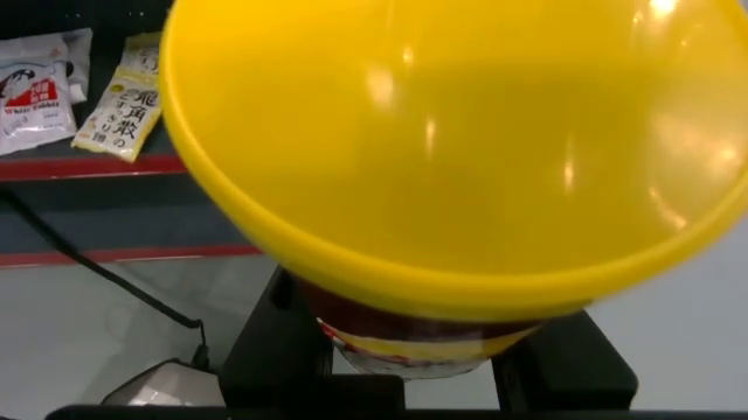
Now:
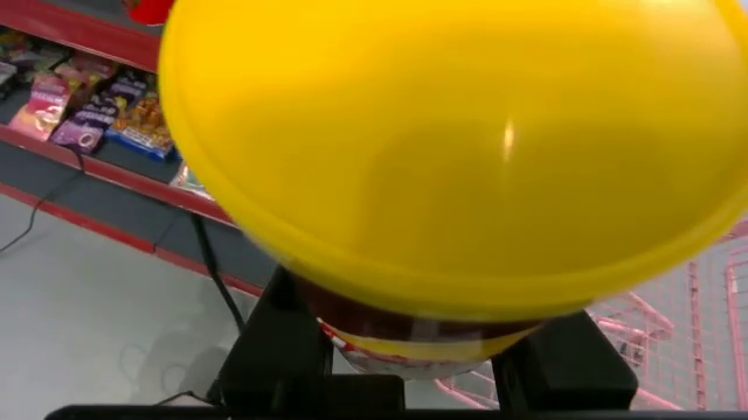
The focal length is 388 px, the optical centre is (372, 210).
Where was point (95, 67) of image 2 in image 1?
out of view
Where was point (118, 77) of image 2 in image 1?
out of view
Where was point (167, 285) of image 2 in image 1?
[24, 288]
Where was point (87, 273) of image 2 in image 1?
out of view
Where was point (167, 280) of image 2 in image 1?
[22, 284]
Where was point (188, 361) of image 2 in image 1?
[80, 347]
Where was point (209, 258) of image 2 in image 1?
[55, 241]
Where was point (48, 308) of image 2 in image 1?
out of view
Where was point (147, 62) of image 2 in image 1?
out of view
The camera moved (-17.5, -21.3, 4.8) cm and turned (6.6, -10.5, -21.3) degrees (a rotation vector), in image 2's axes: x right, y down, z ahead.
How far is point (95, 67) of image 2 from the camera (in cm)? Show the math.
Same point in image 1: out of view, so can't triangulate
Depth ≈ 95.7 cm
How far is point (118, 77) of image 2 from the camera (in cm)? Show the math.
Same point in image 1: out of view, so can't triangulate
Depth ≈ 95.4 cm
